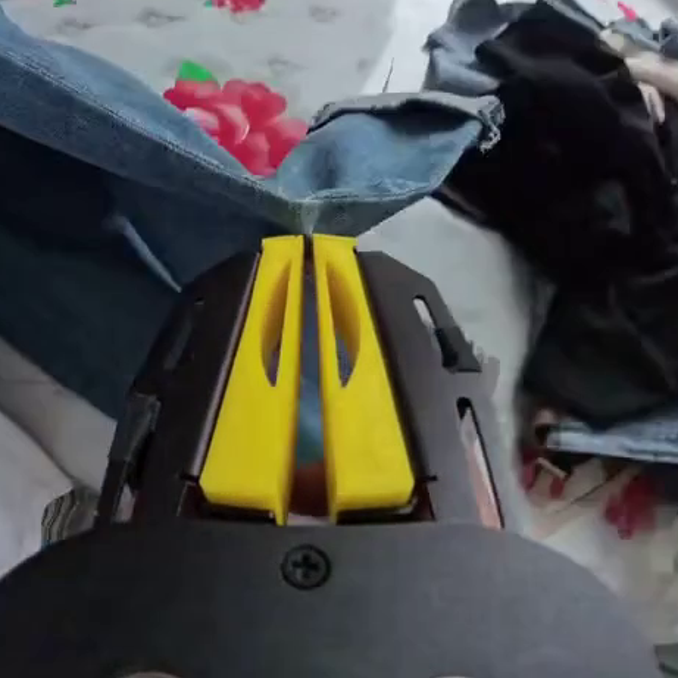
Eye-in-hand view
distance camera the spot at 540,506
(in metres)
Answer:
0.414 metres
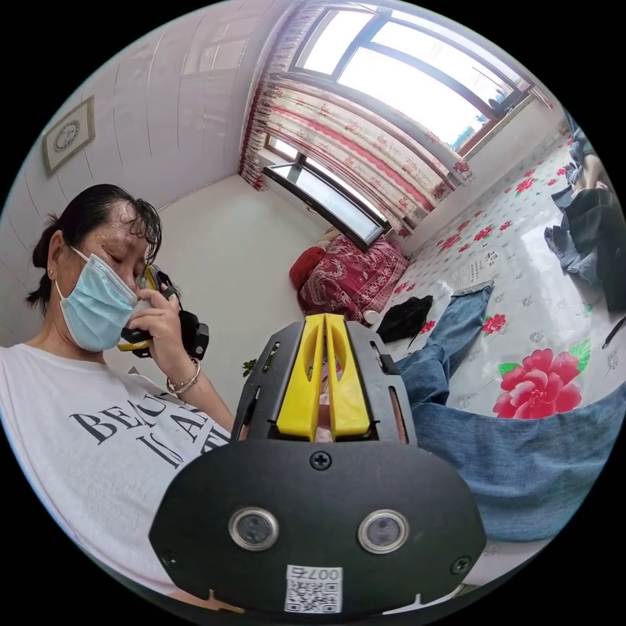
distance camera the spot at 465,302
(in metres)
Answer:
0.576 metres
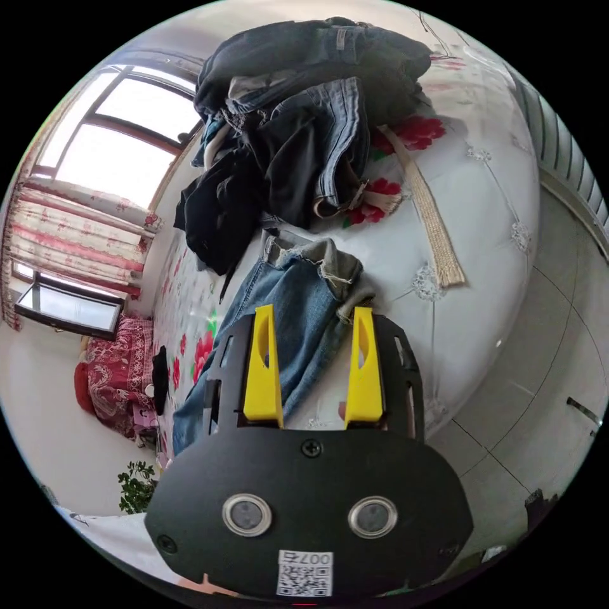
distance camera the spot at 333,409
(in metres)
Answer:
0.176 metres
